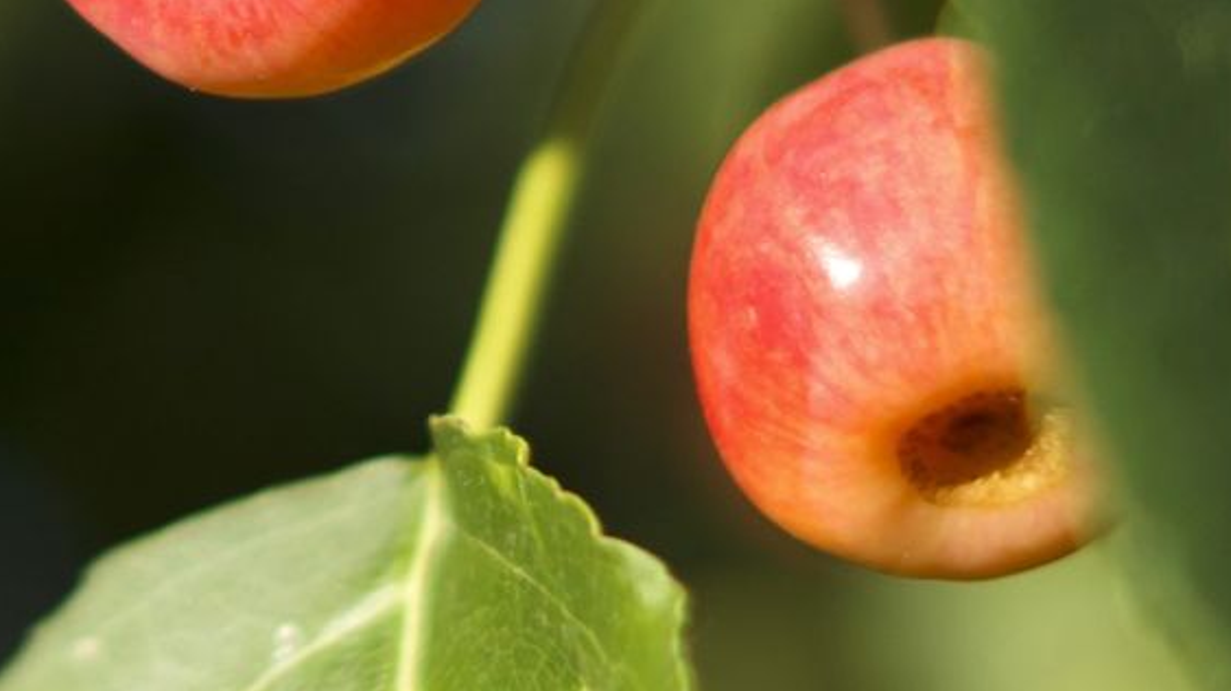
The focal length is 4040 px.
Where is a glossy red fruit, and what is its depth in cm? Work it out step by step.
Location: (886, 329)
Edges: (829, 75), (943, 574)
Apparent size = √((943 − 829)² + (574 − 75)²) = 512 px
Physical size ≈ 1.7 cm
Depth = focal length × physical size / apparent size = 4040 × 1.7 / 512 = 13.4 cm
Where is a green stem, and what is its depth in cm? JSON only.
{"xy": [567, 151], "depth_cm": 16.2}
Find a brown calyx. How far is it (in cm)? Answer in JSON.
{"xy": [987, 449], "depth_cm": 13.8}
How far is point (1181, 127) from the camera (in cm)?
12.0
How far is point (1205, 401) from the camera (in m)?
0.12
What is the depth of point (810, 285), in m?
0.14
